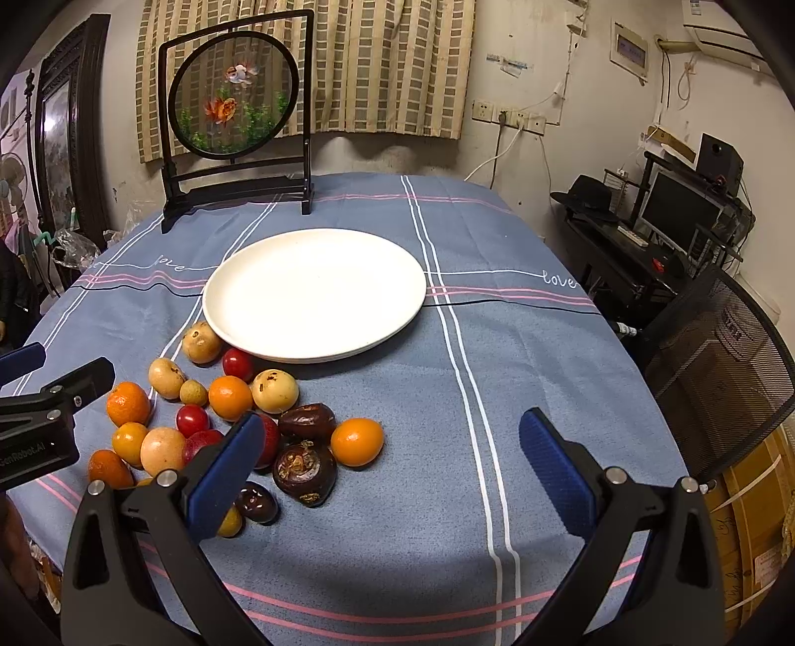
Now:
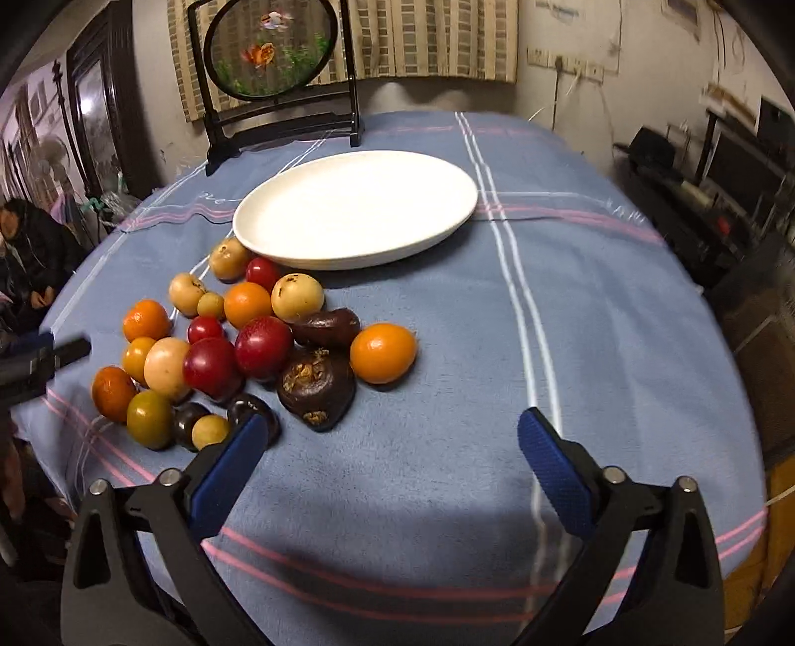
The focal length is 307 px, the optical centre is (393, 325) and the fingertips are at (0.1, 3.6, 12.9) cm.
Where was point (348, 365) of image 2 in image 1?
[330, 453]
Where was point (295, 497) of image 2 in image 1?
[305, 562]
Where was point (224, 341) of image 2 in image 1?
[215, 432]
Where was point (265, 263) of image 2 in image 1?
[240, 355]
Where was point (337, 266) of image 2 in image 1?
[307, 361]
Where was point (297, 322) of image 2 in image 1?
[283, 419]
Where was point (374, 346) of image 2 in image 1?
[352, 438]
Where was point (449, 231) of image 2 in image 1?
[402, 326]
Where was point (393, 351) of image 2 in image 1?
[366, 442]
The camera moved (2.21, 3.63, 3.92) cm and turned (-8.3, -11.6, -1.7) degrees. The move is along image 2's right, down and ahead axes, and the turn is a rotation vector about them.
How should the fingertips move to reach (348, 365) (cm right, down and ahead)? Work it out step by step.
In image 1: (330, 453)
Lens distortion: too large to triangulate
Depth by eye: about 17.3 cm
Right of the camera = (x - centre x) * depth / focal length = (348 - 393) * 17.3 / 307 = -2.5 cm
Down from the camera = (y - centre y) * depth / focal length = (365 - 325) * 17.3 / 307 = 2.3 cm
From the fingertips = (right, down, depth) - fingertips = (-2.5, 2.3, 17.3) - (0.1, 3.6, 12.9) = (-2.6, -1.3, 4.4) cm
Is that point where the fingertips would close? no
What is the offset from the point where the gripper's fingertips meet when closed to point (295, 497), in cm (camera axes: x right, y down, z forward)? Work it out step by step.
In image 1: (305, 562)
Lens distortion: too large to triangulate
Depth by eye: about 13.5 cm
Right of the camera: about -5.1 cm
Down from the camera: about 8.9 cm
From the fingertips = (right, down, depth) - fingertips = (-5.1, 8.9, 13.5) - (0.1, 3.6, 12.9) = (-5.2, 5.3, 0.6) cm
Is that point where the fingertips would close? no
